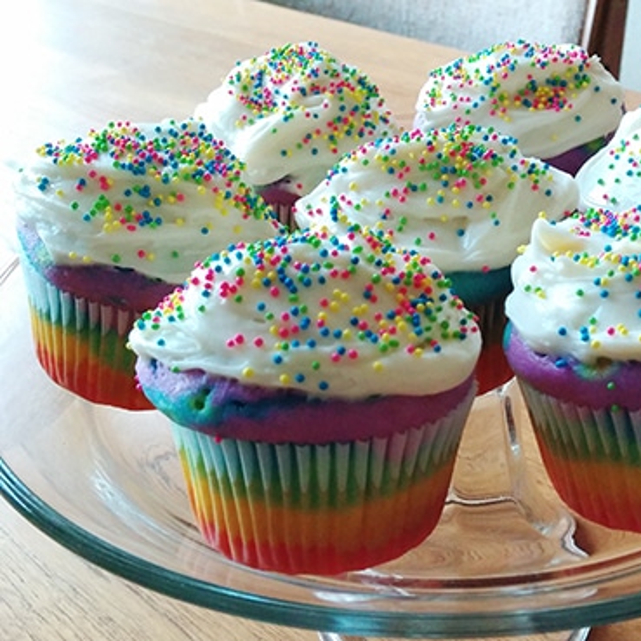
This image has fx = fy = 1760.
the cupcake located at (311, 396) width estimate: 7 cm.
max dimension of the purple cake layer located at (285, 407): 7 cm.
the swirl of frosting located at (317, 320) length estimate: 7 cm.
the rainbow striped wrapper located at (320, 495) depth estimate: 38 cm.
